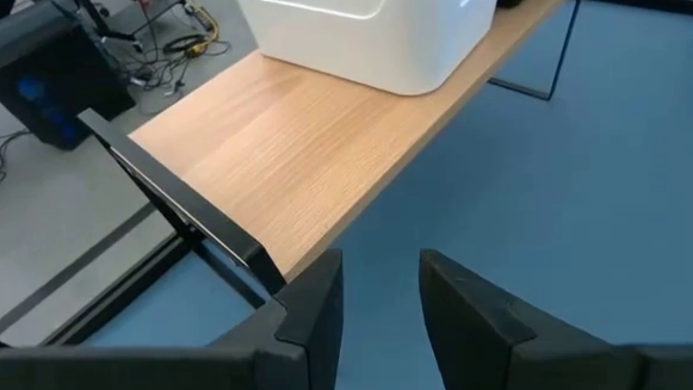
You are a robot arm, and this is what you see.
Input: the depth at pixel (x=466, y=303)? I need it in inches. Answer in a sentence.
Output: I'd say 2.8 inches.
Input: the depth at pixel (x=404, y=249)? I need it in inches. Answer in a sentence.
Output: I'd say 14.5 inches.
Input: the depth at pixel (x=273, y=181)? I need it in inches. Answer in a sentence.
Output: I'd say 9.7 inches.
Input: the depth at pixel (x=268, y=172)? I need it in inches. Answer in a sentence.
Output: I'd say 10.0 inches.
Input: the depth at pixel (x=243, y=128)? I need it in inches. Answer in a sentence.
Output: I'd say 11.3 inches.
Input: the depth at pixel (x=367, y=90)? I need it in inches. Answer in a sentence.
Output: I'd say 11.6 inches.
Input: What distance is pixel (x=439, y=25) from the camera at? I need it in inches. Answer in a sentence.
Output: It's 9.3 inches away.
